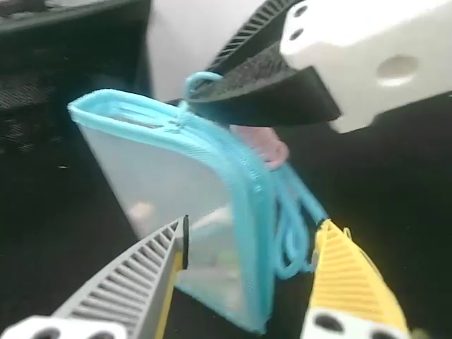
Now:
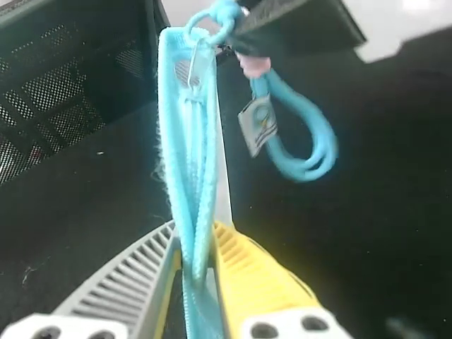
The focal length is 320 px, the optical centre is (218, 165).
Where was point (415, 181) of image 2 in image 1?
hidden
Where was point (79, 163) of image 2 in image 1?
[23, 170]
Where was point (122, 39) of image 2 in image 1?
[100, 64]
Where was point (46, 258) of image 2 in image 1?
out of view
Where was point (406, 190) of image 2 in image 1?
hidden
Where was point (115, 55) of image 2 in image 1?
[90, 76]
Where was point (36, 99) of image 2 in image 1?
out of view
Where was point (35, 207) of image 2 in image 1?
out of view
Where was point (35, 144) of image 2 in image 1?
out of view
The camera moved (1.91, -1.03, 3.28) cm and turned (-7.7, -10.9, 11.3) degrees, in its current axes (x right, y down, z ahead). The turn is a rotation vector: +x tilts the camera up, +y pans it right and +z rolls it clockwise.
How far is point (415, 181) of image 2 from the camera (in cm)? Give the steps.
In image 1: hidden, so can't triangulate
Estimated depth ≈ 31.9 cm
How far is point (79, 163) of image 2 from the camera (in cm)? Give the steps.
In image 1: (23, 170)
Lens distortion: small
Without the rotation = (23, 170) rotated by (7.7, 10.9, -11.3) degrees = (99, 158)
Shift in x = 99 - 79 = 20 px
Pixels from centre = 99 - 218 = -119 px
Depth = (focal length × move right - pixels from centre × move ahead) / shift = (320 × 1.91 - (-119) × 3.28) / 20 = (611.2 - (-390.32)) / 20 = 1001.52 / 20 = 50.1 cm
